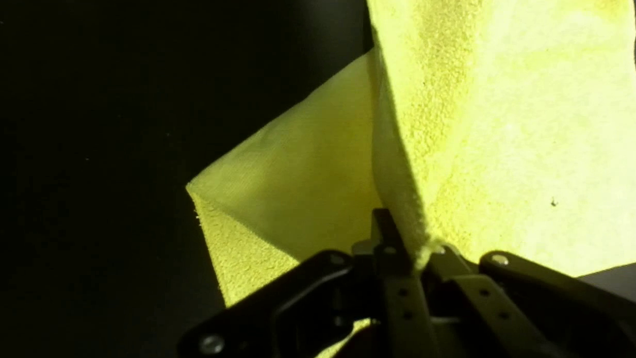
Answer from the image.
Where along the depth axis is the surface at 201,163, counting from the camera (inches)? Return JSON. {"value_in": 10.2}
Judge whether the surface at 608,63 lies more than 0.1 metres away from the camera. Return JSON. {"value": true}
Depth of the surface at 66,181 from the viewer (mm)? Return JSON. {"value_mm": 262}
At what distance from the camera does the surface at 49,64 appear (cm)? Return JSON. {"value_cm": 25.5}
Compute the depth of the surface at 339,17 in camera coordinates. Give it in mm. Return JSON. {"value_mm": 251}
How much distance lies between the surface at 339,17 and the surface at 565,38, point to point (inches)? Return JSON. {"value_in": 5.9}
